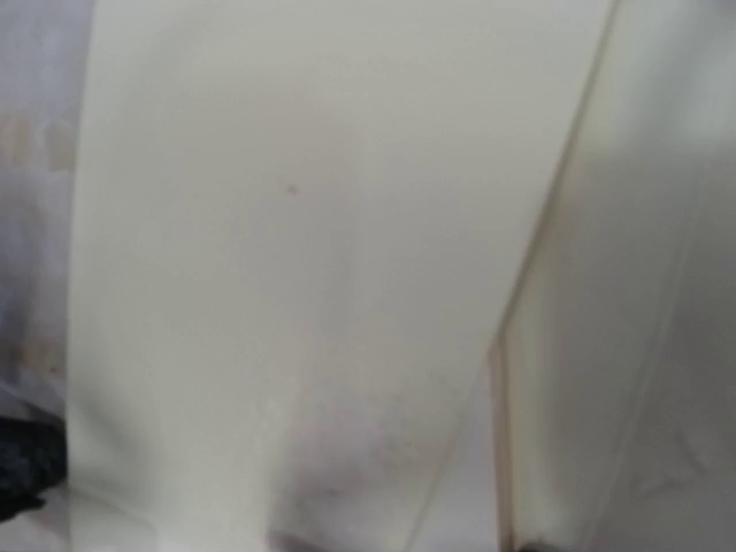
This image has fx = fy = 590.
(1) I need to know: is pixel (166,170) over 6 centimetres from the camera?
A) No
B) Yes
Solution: B) Yes
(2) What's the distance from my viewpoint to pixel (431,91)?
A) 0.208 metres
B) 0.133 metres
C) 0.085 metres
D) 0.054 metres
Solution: C) 0.085 metres
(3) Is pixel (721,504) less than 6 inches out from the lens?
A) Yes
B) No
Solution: A) Yes
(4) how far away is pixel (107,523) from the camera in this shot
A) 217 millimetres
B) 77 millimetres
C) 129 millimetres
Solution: C) 129 millimetres
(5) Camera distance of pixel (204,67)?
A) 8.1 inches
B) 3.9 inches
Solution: B) 3.9 inches
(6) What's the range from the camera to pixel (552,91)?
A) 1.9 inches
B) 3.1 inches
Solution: B) 3.1 inches
